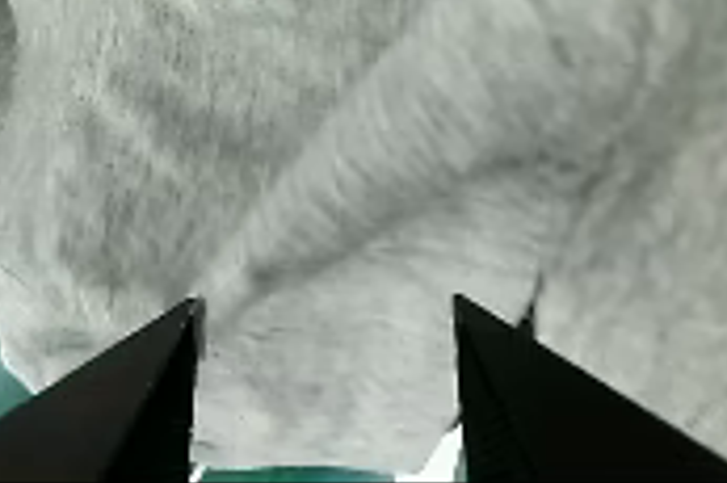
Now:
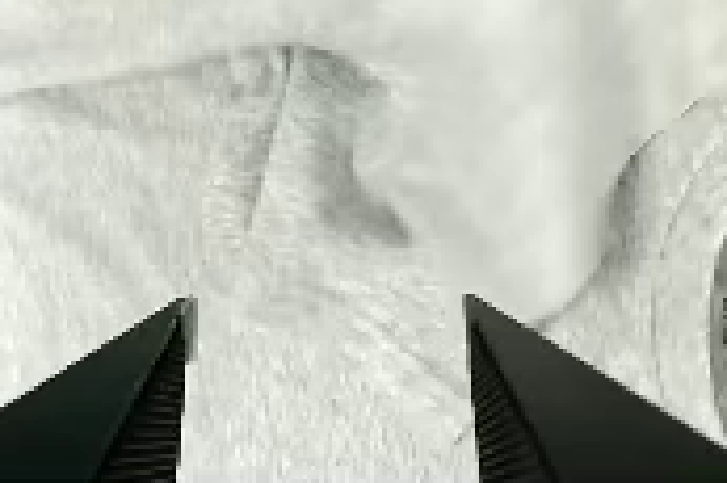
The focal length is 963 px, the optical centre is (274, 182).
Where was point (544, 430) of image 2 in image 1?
on the gripper
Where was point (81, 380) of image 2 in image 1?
on the gripper
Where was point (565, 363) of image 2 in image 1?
on the gripper
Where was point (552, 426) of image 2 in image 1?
on the gripper
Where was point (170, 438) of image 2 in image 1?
on the gripper
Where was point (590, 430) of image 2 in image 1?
on the gripper
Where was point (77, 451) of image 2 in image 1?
on the gripper
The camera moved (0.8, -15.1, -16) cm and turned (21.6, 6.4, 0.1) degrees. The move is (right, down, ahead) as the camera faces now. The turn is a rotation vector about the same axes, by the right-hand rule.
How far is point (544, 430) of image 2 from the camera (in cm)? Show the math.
Match in image 1: it moves with the camera, so can't triangulate
Depth ≈ 12.2 cm
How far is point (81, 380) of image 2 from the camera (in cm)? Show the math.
Match in image 1: it moves with the camera, so can't triangulate
Depth ≈ 13.4 cm
